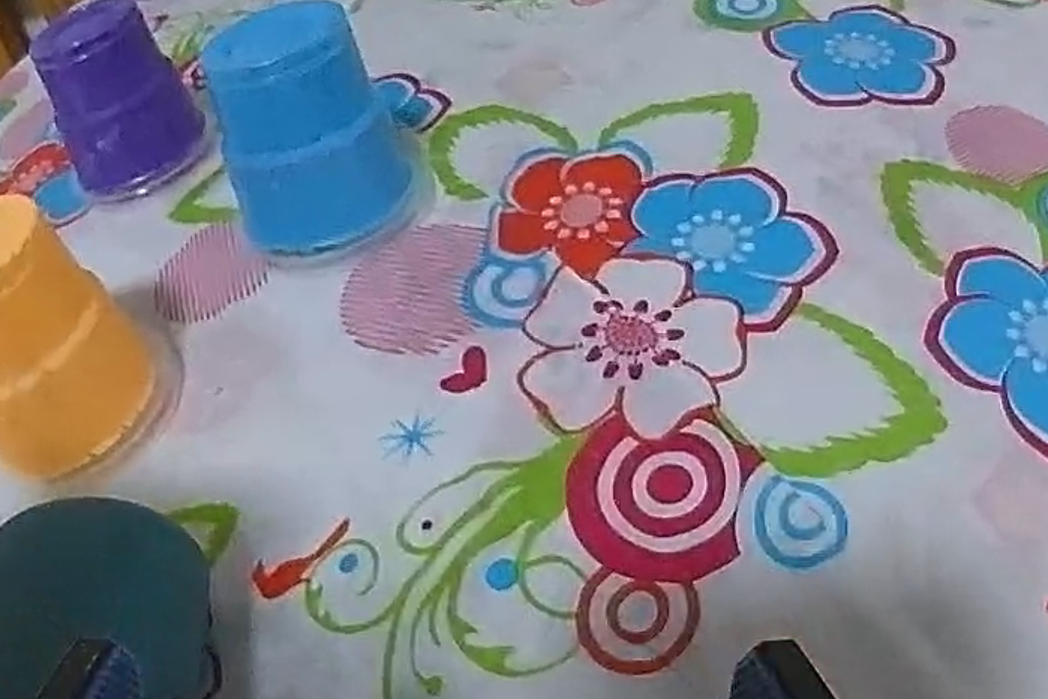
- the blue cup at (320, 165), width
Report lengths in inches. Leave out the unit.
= 2.3
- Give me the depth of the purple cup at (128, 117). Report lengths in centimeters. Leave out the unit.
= 37.2
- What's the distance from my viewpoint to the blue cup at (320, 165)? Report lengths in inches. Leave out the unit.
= 11.8
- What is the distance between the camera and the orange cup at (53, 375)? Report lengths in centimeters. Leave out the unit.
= 26.2
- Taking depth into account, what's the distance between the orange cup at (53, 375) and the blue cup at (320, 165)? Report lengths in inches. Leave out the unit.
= 4.4
